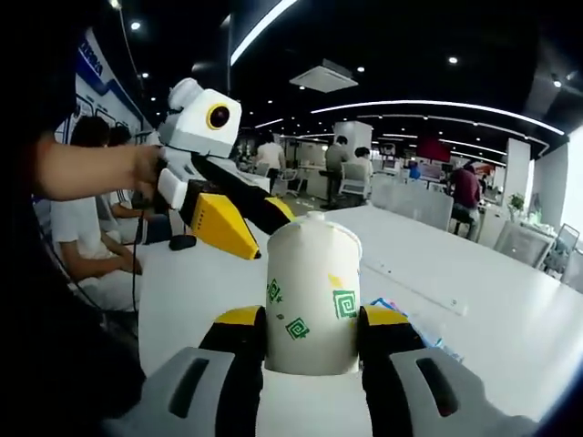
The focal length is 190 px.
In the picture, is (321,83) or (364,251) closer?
(364,251)

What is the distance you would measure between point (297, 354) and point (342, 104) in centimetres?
521.0

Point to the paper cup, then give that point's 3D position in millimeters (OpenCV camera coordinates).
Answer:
(311,296), at (3, 39, 94)

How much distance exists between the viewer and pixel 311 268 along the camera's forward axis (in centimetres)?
10.0

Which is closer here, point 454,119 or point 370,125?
point 454,119

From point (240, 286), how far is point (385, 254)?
447 mm

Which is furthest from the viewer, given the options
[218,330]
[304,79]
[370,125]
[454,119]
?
[370,125]

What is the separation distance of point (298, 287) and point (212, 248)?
0.537 metres

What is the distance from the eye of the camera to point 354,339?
9.1 centimetres

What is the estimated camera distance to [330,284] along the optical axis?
98mm

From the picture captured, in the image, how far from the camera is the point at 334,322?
0.090m

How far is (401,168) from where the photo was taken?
129.73 inches

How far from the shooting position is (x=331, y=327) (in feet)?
0.289

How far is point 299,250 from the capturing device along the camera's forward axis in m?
0.105

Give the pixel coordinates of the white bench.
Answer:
(510, 337)

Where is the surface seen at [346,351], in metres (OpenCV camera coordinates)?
(0.022, 0.070, 0.084)

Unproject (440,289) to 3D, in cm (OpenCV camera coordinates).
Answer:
(35.3, 17.7, 39.3)

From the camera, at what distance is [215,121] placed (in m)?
0.147

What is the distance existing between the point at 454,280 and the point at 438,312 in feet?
0.578
